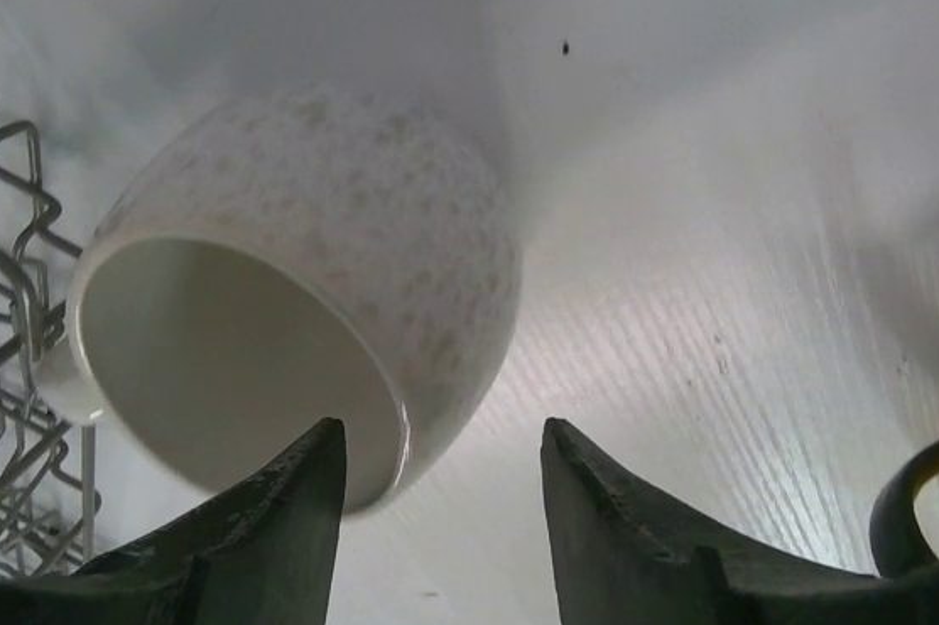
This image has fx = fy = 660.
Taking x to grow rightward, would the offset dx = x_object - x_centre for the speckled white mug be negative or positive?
negative
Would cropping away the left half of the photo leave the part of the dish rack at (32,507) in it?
no
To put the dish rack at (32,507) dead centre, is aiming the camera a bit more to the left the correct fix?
yes
